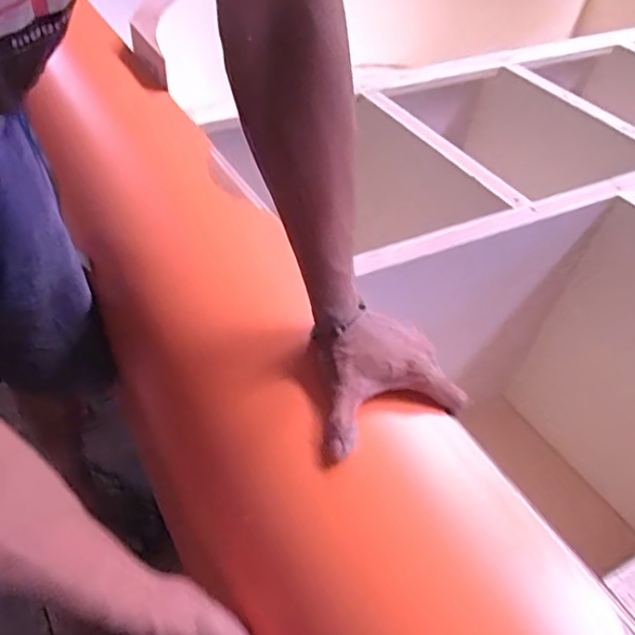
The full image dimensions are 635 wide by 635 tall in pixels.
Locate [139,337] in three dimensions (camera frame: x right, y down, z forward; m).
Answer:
(-0.223, 0.027, 0.694)

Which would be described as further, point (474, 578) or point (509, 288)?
point (509, 288)

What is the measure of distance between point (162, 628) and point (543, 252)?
67.7cm

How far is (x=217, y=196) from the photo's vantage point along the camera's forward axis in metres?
0.75

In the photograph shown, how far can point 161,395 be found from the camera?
63.5 centimetres

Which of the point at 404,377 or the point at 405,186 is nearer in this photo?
the point at 404,377

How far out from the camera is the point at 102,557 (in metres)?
0.36

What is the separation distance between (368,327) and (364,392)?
5.8 cm

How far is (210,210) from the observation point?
74.7 centimetres

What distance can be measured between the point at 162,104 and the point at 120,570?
28.94 inches

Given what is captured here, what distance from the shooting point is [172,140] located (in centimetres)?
84.5

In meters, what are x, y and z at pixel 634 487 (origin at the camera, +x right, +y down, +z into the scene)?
(0.487, 0.268, 0.904)

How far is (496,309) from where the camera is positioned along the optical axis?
864 millimetres

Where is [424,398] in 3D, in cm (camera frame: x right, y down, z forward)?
(9.3, 7.3, 50.6)

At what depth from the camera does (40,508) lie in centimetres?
33.6

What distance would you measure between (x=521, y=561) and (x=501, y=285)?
49.0 centimetres

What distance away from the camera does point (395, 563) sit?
0.49 meters

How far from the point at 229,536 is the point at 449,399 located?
241mm

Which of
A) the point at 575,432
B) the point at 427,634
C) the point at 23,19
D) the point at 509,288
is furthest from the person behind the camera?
the point at 575,432

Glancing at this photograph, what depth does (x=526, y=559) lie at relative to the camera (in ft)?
1.42

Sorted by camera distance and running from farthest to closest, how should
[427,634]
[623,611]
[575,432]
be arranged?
[575,432]
[427,634]
[623,611]

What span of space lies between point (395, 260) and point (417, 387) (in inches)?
16.62

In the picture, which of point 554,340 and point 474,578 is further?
point 554,340
